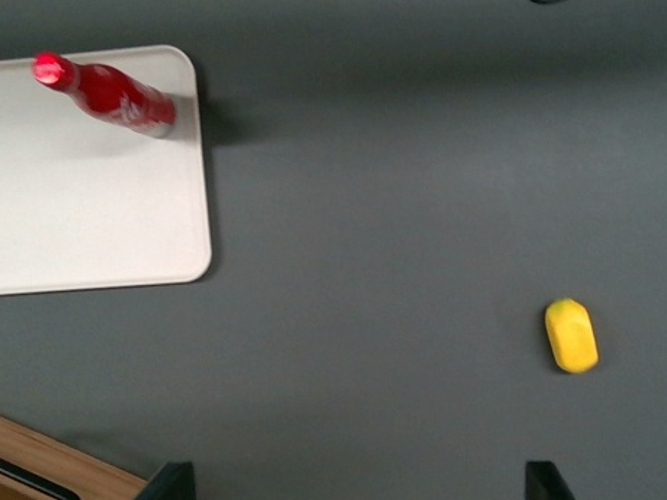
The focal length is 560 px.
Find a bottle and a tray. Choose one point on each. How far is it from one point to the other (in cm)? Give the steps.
Bottle: at (106, 93), depth ≈ 50.8 cm
Tray: at (44, 198), depth ≈ 65.5 cm
Offset in the image plane ≈ 16.6 cm
Depth offset = 65.5 − 50.8 = 14.7 cm
Straight-line distance = √(offset in the image plane² + depth offset²) = √(16.6² + 14.7²) = 22.2 cm
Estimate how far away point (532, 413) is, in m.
0.641
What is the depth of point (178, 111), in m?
0.636
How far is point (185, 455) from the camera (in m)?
0.668
